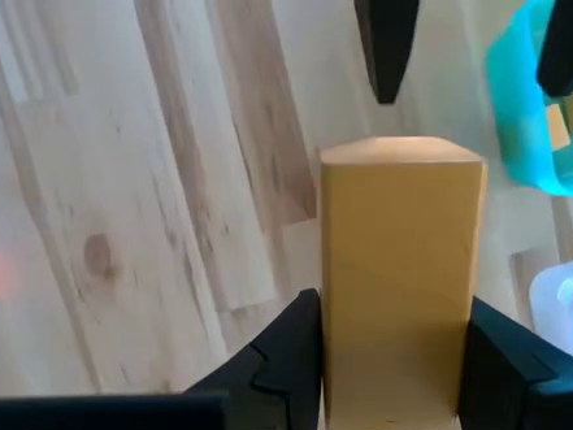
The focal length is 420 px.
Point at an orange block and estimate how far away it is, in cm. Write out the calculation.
Position in the image: (399, 286)
Edge pixels: (322, 287), (473, 287)
Span in the image = 473 − 322 = 151 px
True span ≈ 2.9 cm
Depth = focal length × true span ÷ span in the image = 420 × 2.9 ÷ 151 = 8.1 cm
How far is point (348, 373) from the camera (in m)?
0.085
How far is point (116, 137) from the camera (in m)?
0.281
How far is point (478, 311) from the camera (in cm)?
8.9
